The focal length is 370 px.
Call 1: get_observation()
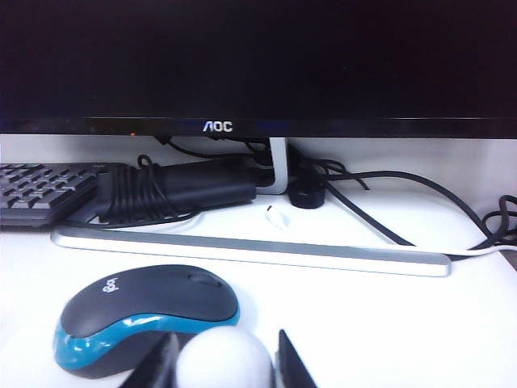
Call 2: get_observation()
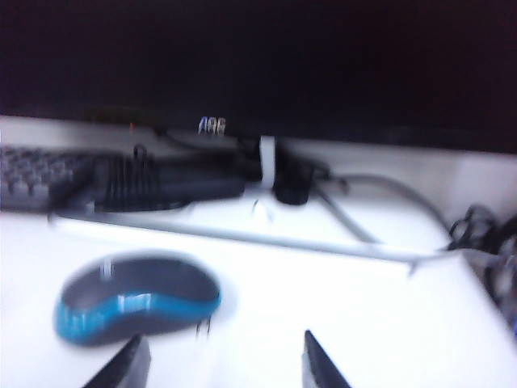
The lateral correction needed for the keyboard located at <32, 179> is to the left.
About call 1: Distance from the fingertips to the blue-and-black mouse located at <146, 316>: 4 inches.
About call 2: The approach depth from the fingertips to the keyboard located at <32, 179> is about 9 inches.
